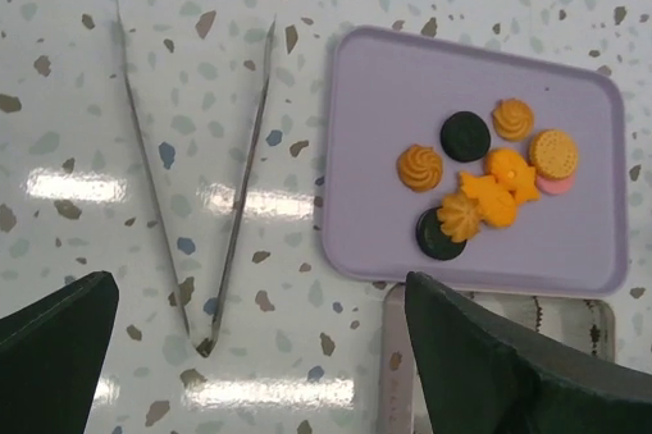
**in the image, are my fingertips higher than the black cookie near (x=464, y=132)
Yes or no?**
no

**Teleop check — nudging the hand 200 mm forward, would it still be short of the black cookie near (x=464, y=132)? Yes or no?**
yes

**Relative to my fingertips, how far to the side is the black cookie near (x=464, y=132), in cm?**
right by 16.9 cm

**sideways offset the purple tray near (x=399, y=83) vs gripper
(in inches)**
right by 4.4 in

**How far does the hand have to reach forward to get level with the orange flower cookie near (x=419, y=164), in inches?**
roughly 8.9 in

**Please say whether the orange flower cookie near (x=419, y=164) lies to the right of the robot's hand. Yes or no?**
yes

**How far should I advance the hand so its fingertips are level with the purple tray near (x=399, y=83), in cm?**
roughly 29.5 cm

